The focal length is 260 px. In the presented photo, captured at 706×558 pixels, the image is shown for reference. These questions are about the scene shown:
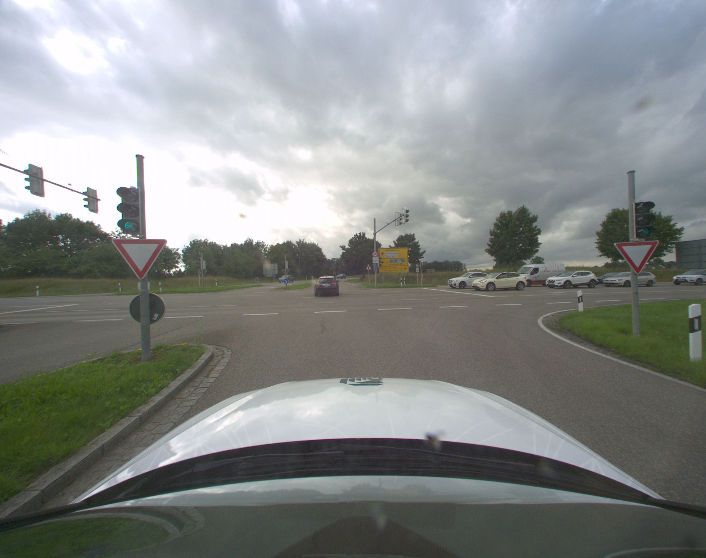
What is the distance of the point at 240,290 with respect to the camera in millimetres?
27636

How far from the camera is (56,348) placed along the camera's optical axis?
6.31 m

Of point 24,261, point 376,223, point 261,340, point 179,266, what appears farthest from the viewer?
point 24,261

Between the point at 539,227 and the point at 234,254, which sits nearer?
the point at 539,227

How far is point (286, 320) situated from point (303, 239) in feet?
239

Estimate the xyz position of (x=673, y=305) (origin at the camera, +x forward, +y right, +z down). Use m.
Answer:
(11.31, 13.52, 1.18)

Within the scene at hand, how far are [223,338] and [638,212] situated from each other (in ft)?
187

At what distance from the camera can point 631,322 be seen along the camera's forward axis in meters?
7.79

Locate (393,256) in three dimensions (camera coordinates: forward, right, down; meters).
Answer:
(29.98, 4.04, -2.34)

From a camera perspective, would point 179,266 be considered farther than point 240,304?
No

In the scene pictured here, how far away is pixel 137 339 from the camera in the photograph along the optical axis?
711 centimetres

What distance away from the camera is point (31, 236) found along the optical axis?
45119 mm

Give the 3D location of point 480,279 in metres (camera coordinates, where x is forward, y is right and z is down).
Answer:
(23.00, 10.63, 0.17)

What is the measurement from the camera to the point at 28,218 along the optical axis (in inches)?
1794

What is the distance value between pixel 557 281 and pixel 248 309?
2603 centimetres

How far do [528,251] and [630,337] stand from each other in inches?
1500

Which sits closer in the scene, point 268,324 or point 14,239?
point 268,324

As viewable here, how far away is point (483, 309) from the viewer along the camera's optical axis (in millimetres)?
11354

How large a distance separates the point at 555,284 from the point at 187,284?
28887mm

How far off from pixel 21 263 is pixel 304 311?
55.2m

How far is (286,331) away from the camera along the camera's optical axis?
24.9ft

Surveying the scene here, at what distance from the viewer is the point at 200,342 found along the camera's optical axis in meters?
5.61

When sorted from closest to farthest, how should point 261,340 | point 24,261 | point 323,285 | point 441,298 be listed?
1. point 261,340
2. point 441,298
3. point 323,285
4. point 24,261
